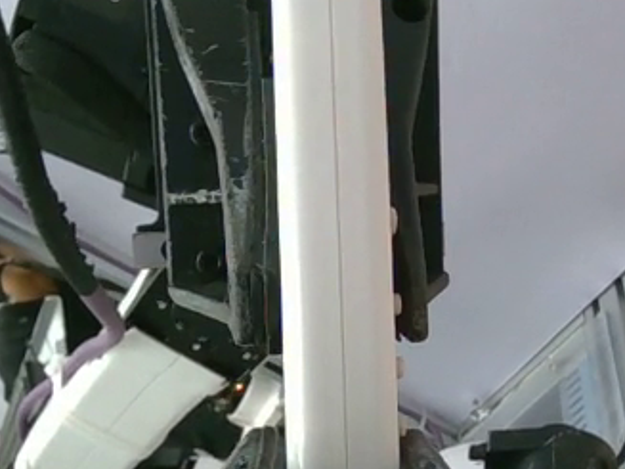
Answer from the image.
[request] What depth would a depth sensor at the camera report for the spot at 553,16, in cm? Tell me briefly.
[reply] About 59.3 cm from the camera.
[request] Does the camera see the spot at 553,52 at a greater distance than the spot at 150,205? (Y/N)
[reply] Y.
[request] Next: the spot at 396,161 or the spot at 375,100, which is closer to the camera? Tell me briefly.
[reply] Looks like the spot at 375,100.
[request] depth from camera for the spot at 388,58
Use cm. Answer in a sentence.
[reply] It's roughly 17.1 cm from the lens.
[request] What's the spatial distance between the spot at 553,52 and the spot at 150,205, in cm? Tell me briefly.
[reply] Best guess: 40.2 cm.
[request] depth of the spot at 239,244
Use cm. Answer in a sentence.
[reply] I'd say 14.8 cm.
